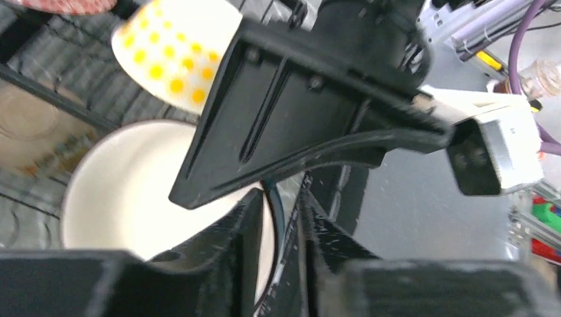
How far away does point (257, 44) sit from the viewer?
13.9 cm

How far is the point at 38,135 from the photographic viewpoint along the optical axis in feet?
1.160

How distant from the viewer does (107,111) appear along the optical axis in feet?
1.528

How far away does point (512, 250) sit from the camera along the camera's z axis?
0.708 meters

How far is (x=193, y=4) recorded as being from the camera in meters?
0.237

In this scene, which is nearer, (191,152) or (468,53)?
(191,152)

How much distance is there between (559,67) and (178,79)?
0.968 meters

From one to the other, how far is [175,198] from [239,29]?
3.07 inches

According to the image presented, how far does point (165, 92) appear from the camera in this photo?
8.58 inches

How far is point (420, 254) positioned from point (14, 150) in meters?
0.623

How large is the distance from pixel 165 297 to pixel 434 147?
12.7cm

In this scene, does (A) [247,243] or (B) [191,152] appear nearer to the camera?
(A) [247,243]

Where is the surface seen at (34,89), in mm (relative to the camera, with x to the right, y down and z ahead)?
(-252, -71, 346)

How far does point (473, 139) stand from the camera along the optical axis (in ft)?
0.559

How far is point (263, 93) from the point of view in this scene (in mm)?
146

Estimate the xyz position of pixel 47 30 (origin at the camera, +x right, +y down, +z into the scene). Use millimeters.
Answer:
(-314, -173, 453)

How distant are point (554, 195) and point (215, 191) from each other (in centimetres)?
94.9

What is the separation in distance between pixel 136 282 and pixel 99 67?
0.522m

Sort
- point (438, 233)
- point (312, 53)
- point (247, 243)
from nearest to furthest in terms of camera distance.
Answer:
point (247, 243)
point (312, 53)
point (438, 233)

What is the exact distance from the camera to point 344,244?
85mm

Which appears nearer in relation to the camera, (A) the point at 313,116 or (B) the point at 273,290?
(A) the point at 313,116

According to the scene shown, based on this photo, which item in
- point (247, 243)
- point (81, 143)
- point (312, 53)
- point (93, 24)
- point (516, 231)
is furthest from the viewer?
point (516, 231)

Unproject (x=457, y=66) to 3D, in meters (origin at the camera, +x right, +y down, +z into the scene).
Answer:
(0.442, -0.228, 0.798)
